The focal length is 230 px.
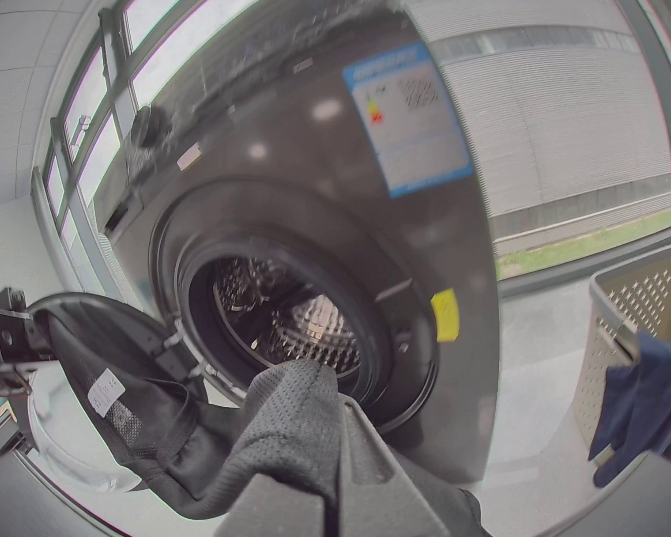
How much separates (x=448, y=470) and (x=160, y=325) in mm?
615

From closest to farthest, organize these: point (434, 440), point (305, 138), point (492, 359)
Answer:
1. point (305, 138)
2. point (492, 359)
3. point (434, 440)

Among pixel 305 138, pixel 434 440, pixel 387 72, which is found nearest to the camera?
pixel 387 72

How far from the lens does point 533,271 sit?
0.862 meters

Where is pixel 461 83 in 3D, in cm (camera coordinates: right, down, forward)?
(49.6, -71.6, 67.7)

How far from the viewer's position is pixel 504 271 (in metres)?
0.899

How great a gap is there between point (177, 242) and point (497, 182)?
1.065m

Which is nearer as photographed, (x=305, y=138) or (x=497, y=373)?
(x=305, y=138)

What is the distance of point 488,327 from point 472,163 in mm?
152

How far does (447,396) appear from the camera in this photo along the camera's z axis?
0.244 metres

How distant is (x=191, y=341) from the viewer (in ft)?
1.223

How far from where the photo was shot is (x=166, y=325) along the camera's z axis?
36.9 centimetres

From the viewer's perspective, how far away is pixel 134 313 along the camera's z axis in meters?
0.313

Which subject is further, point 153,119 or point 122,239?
point 122,239

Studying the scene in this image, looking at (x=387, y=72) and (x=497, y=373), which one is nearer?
(x=387, y=72)

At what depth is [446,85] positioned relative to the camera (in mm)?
134

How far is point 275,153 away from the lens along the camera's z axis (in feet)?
0.620

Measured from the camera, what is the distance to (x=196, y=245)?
0.273 meters

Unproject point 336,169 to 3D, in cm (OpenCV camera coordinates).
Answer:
(0.1, -8.2, 18.2)

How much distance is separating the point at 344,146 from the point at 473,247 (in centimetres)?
13.4

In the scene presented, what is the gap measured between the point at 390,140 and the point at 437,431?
0.372 metres

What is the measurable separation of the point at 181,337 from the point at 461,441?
519mm

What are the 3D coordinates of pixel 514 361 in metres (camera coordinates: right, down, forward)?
(0.568, 0.289, 0.585)
